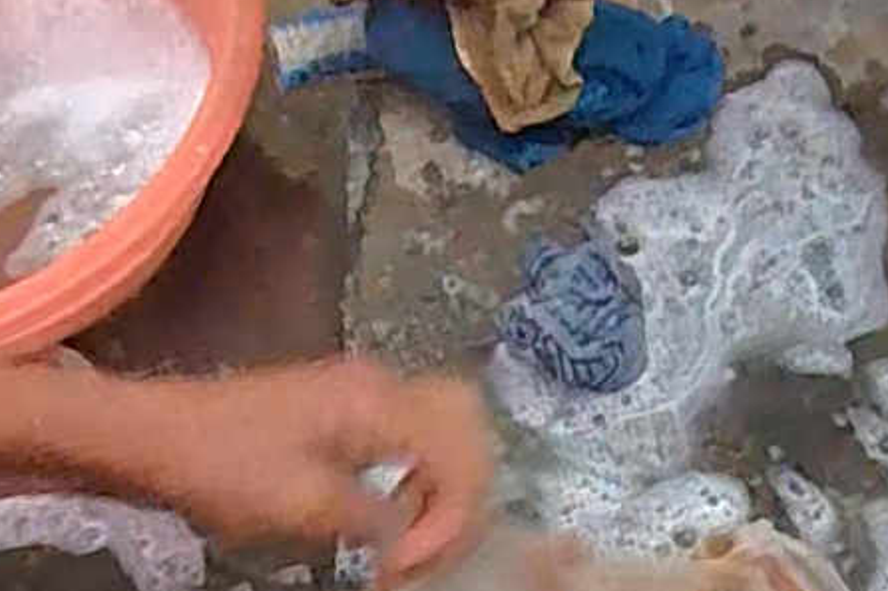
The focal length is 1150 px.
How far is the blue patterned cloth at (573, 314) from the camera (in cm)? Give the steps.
Edge pixels: (589, 235), (589, 393)
True span ≈ 7.9 cm
Span in pixels = 393 - 235 = 158 px
Distance = focal length * true span / span in pixels = 1150 * 7.9 / 158 = 57.5 cm
